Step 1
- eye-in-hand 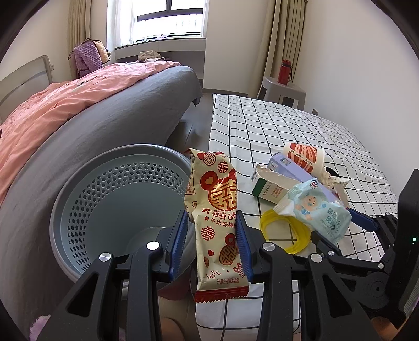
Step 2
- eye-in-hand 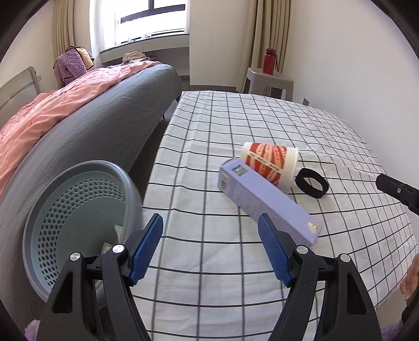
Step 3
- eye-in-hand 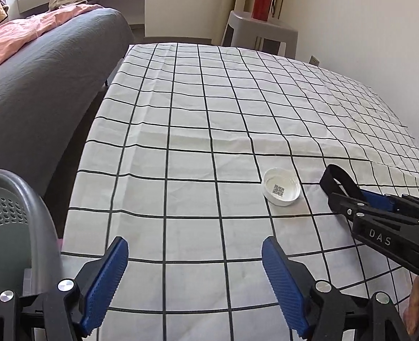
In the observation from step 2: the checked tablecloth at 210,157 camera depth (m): 0.278
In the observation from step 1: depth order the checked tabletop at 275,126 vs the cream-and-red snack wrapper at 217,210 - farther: checked tabletop
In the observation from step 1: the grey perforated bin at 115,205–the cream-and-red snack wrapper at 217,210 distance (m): 0.308
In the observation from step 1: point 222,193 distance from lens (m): 0.124
